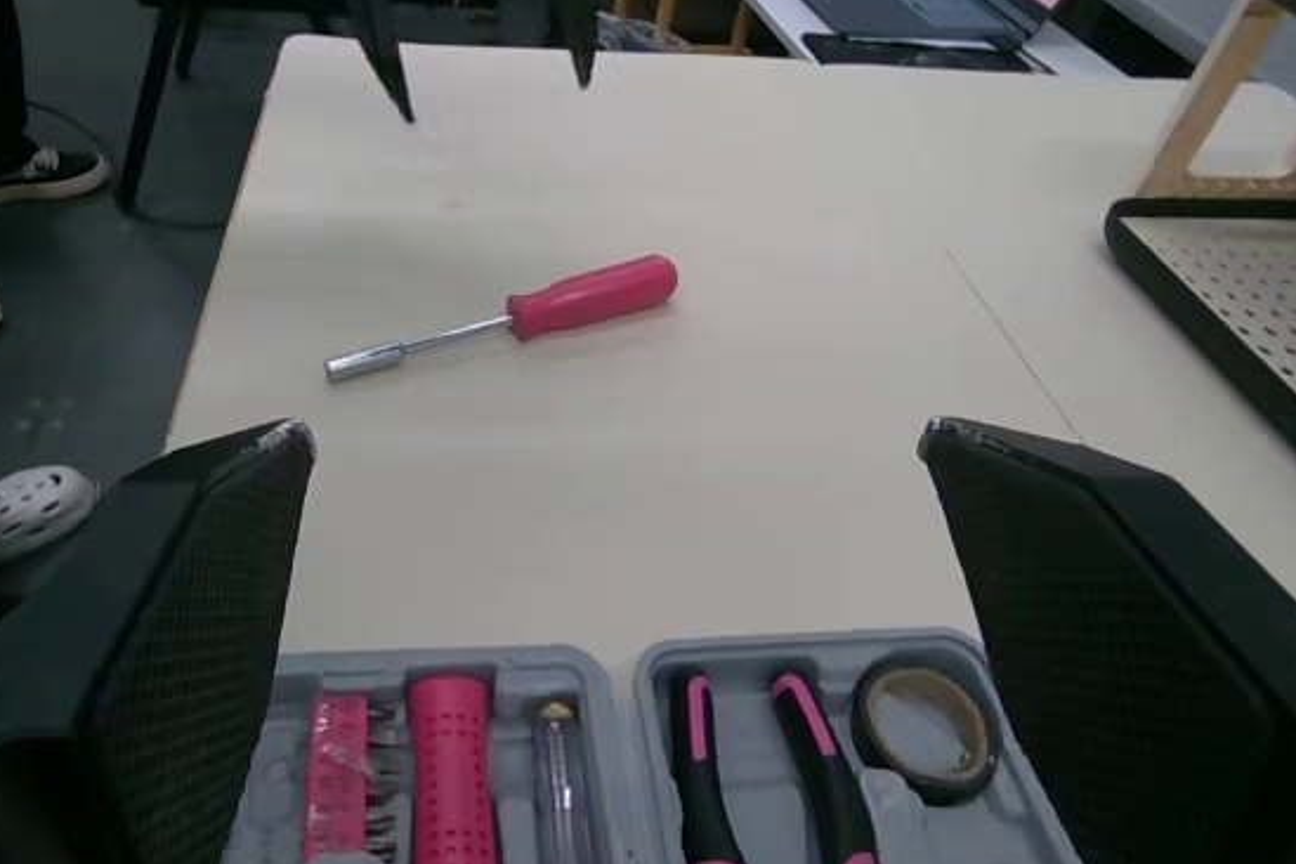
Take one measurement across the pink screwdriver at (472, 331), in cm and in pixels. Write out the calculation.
Real size: about 16.9 cm
Opposite edges: (325, 372), (676, 275)
Size in pixels = sqrt((676 - 325)^2 + (372 - 275)^2) = 364 px
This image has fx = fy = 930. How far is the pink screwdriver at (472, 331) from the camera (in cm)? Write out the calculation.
Distance = focal length * real size / size in pixels = 930 * 16.9 / 364 = 43.2 cm
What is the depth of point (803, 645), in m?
0.295
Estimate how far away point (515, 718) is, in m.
0.279
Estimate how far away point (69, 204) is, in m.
1.652
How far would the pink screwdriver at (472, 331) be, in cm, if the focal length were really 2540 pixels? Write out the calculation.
Distance = focal length * real size / size in pixels = 2540 * 16.9 / 364 = 117.9 cm
